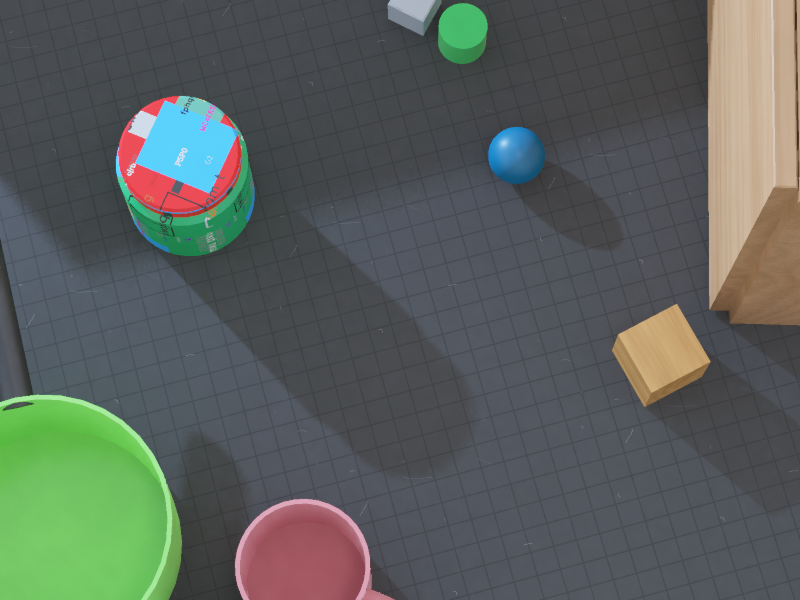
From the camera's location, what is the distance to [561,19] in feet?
5.356

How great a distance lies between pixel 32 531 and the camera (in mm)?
1532

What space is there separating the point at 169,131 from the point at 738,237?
0.381 m

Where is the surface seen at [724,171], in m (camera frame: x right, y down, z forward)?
(0.217, -0.086, 1.516)

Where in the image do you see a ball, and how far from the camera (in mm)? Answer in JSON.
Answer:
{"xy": [516, 155], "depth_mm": 1565}

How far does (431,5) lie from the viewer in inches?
63.18

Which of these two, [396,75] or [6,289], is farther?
[396,75]

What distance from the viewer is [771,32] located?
1329 millimetres

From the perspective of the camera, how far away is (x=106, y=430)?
151.3cm

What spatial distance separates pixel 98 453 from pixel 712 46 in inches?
20.27

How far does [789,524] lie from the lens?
1.538 m

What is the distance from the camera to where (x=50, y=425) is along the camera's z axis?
1.531 metres

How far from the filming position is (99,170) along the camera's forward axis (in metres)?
1.602

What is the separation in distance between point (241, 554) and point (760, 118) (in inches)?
16.94

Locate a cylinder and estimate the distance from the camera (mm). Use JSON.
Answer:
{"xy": [462, 33], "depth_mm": 1598}

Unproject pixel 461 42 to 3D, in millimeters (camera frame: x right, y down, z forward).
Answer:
(43, -182, 1596)

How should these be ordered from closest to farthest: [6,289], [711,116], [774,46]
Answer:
1. [774,46]
2. [6,289]
3. [711,116]

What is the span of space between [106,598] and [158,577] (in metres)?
0.101
